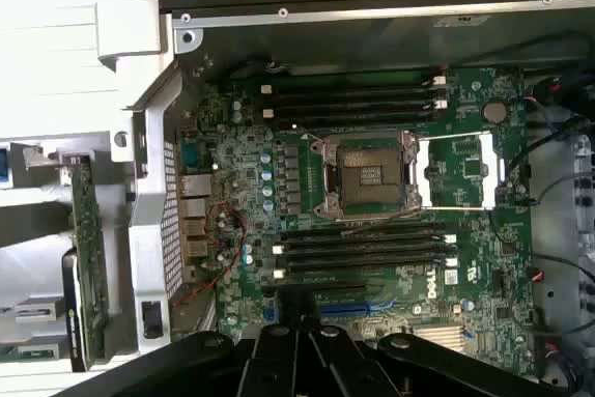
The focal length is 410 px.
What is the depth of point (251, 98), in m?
0.36
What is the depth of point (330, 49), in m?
0.28
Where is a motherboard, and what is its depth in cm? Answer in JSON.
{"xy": [361, 181], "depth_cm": 36.0}
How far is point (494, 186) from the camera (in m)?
0.31
